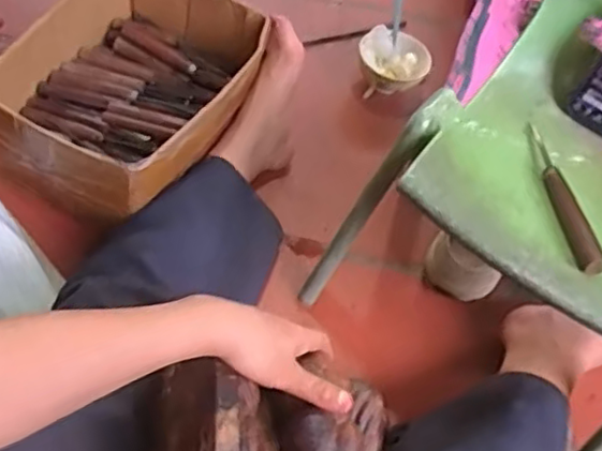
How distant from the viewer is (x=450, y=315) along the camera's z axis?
2.864 feet

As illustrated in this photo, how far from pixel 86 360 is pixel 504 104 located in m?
0.509

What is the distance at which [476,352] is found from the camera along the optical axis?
2.799 ft

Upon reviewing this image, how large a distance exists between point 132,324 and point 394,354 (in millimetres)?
466

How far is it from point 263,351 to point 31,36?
1.686 feet

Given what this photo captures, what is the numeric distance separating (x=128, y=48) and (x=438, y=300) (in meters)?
0.524

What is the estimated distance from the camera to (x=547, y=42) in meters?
0.724

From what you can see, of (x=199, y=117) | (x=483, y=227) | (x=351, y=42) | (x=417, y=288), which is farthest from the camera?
(x=351, y=42)

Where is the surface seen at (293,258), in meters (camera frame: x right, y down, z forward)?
(-0.011, 0.040, 0.864)

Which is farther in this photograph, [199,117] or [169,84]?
[169,84]

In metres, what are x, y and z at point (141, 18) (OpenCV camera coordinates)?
(-0.222, -0.288, 0.934)

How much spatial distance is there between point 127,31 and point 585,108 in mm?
579

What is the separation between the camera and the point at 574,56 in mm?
750

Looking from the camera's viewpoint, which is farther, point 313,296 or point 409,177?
point 313,296

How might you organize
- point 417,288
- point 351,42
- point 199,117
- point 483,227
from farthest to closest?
point 351,42 → point 417,288 → point 199,117 → point 483,227

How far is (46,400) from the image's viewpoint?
388 millimetres

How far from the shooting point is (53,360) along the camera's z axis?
39.0 centimetres

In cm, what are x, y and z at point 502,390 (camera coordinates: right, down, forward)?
(19.4, 16.0, 72.4)

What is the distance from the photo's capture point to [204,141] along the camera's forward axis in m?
0.812

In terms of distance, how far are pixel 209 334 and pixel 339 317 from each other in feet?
1.265

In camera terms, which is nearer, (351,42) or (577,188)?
(577,188)

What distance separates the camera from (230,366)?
1.666 ft

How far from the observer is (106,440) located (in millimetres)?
588
